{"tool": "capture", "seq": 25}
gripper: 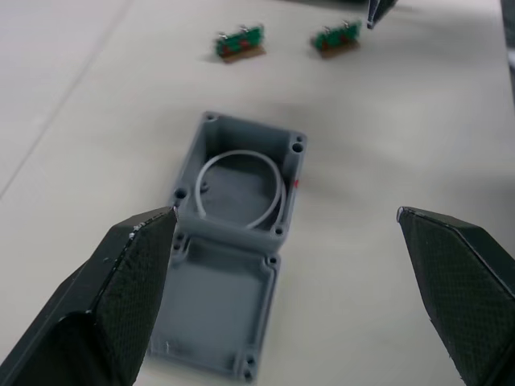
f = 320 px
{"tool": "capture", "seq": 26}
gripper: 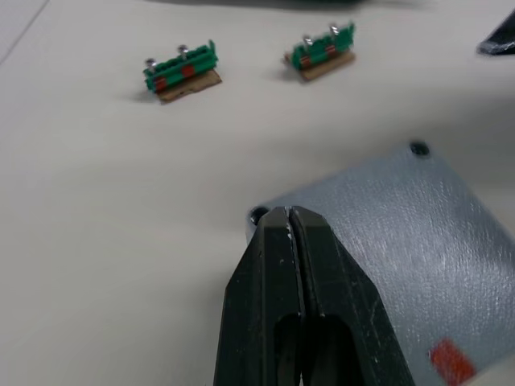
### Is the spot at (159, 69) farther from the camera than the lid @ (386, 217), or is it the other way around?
The spot at (159, 69)

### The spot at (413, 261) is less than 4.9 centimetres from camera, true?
Nope

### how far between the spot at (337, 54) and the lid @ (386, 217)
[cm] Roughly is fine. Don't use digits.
Sixteen centimetres

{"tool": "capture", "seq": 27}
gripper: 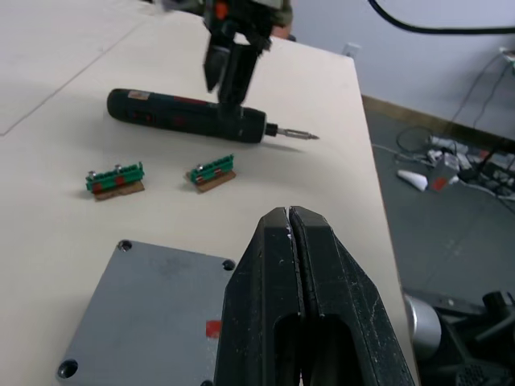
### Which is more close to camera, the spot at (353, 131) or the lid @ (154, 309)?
The lid @ (154, 309)

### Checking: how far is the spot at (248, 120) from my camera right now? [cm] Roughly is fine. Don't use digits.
Thirty-five centimetres

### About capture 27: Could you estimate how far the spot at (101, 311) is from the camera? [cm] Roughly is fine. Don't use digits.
Sixteen centimetres

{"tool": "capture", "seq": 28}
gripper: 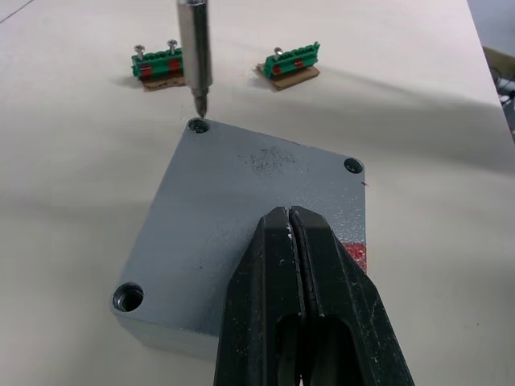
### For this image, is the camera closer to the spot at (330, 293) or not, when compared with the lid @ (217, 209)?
Yep

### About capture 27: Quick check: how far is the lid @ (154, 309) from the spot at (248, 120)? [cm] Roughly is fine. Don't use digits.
Twenty-four centimetres

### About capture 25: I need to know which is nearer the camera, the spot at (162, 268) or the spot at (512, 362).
The spot at (512, 362)

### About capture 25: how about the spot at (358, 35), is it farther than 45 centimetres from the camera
Nope

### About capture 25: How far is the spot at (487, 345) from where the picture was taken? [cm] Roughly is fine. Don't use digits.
Six centimetres

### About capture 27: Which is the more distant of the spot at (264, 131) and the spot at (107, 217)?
The spot at (264, 131)

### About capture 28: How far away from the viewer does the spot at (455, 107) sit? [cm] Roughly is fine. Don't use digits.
Twenty-seven centimetres

